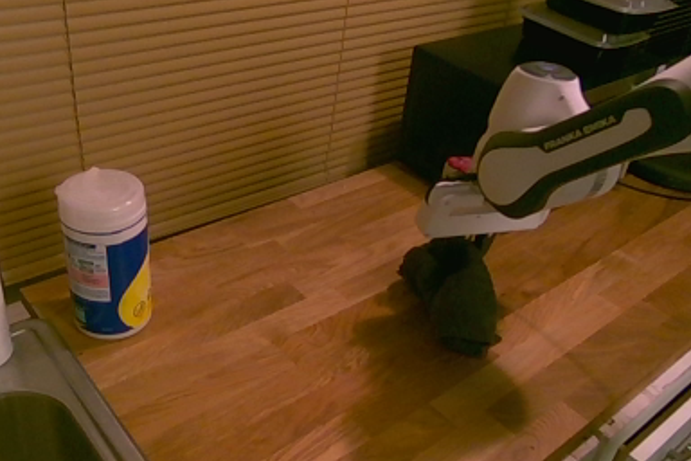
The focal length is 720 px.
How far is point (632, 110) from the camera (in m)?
0.666
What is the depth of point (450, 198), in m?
0.933
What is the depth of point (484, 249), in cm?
103.9
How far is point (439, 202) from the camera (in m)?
0.935
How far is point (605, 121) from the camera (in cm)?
68.6
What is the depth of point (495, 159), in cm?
78.8
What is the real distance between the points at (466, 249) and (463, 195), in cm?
11.7
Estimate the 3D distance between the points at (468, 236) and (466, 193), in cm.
9.0
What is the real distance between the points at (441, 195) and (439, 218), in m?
0.034
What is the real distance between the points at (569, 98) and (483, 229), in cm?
23.2
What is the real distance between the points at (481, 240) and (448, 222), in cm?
9.0
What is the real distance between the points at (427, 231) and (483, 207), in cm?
8.3
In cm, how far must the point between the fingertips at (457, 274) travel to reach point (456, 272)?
2.5
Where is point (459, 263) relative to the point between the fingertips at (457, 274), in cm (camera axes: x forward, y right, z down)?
-3.5, -0.5, -1.8
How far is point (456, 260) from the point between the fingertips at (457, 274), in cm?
4.5
